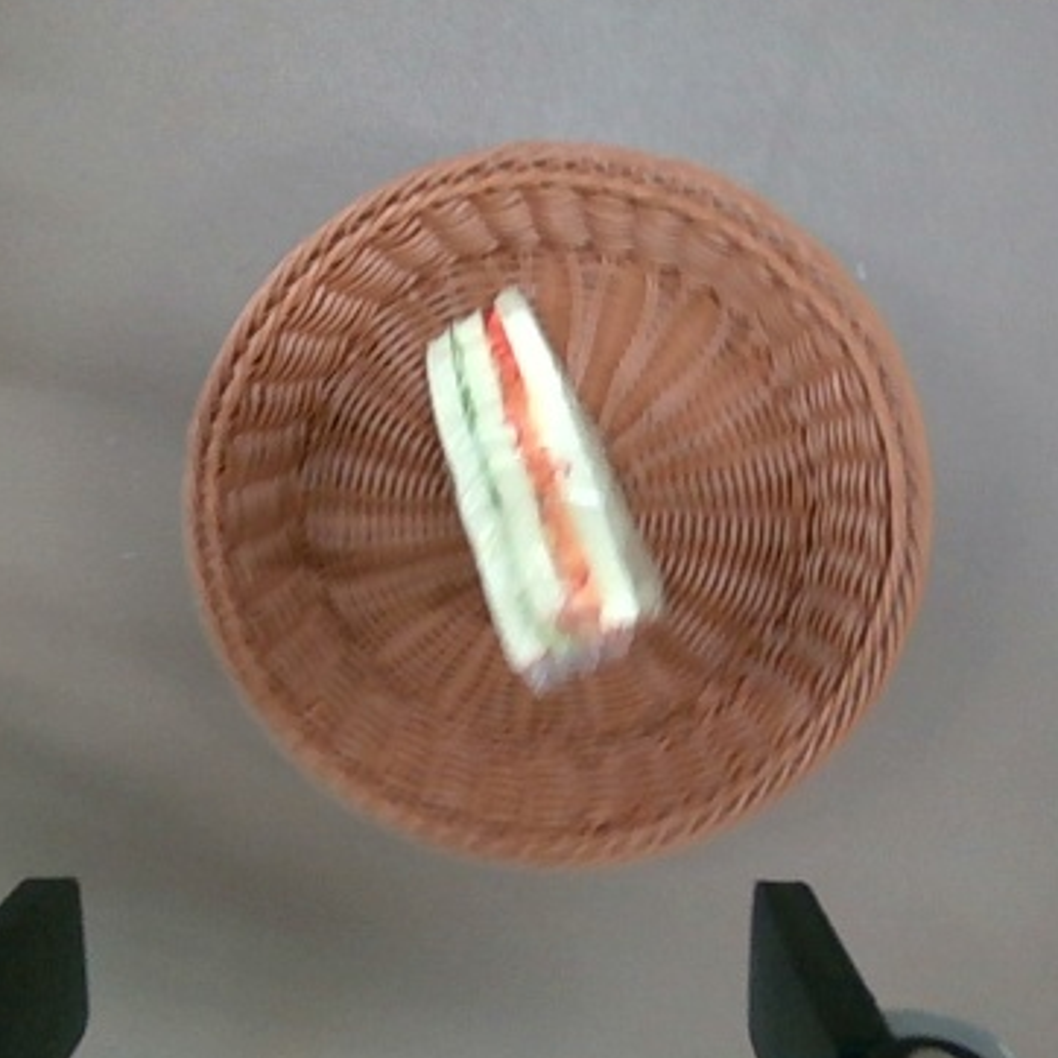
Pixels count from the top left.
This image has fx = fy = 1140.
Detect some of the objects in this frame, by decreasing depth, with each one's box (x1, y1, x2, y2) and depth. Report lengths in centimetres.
- brown wicker basket: [184, 143, 929, 862], 47.2 cm
- wrapped sandwich: [427, 289, 663, 693], 38.2 cm

